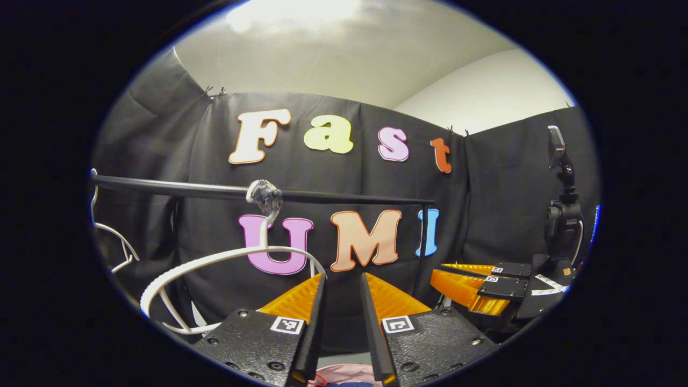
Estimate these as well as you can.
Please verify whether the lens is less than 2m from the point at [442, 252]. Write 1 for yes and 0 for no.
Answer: 1
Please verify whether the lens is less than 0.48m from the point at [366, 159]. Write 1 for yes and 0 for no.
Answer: 0
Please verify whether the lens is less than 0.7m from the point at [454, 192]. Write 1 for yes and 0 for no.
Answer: 0
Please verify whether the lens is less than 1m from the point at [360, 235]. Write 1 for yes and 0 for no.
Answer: 1
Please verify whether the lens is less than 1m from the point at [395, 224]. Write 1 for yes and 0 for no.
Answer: 1
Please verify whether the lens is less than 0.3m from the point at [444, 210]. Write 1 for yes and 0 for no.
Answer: 0
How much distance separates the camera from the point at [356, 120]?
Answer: 0.815m.
